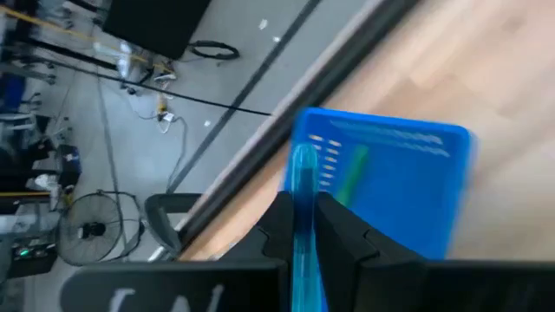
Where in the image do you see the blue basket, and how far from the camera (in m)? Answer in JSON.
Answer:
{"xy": [408, 191], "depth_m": 0.207}

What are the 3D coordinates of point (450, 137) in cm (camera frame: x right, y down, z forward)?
(9.4, -1.2, 15.3)

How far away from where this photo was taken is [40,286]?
3.803 meters

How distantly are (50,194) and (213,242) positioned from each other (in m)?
4.752

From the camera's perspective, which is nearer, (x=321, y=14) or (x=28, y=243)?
(x=321, y=14)

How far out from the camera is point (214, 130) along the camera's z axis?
71.35 inches

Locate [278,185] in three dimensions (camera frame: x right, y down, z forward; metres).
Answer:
(-0.001, 0.028, 0.291)

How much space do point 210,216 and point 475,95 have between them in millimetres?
293

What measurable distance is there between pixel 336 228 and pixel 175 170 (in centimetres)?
215.6

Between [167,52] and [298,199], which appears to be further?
[167,52]

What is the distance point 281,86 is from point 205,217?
120.9 cm

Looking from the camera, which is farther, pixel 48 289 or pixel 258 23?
pixel 48 289

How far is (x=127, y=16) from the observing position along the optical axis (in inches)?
70.53

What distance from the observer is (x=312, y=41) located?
1.367 metres

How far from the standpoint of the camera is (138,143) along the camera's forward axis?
256.5 centimetres

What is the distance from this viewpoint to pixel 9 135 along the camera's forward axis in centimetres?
376.9

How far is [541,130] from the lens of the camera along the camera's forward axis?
0.165 meters

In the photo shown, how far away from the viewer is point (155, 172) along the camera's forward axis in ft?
7.482

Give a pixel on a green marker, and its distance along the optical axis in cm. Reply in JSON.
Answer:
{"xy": [351, 172], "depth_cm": 23.2}

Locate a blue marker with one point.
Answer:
(303, 177)
